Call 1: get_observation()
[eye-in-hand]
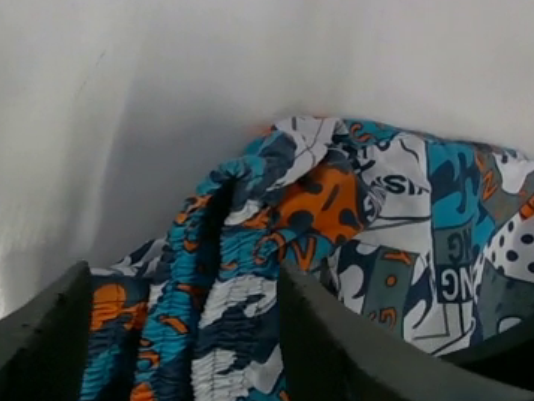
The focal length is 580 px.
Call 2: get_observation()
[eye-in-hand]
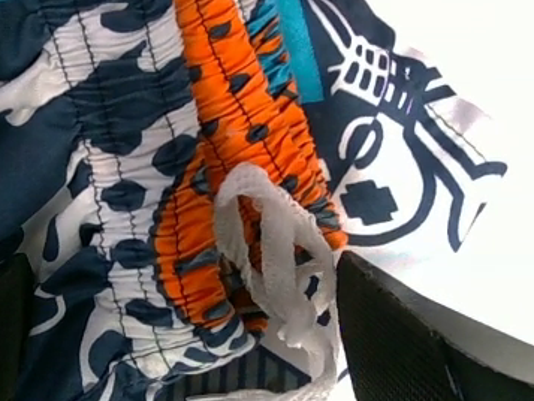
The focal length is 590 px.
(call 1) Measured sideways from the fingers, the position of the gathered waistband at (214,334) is 0.4 inches right.
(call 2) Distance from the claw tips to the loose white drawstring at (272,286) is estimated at 0.9 inches.
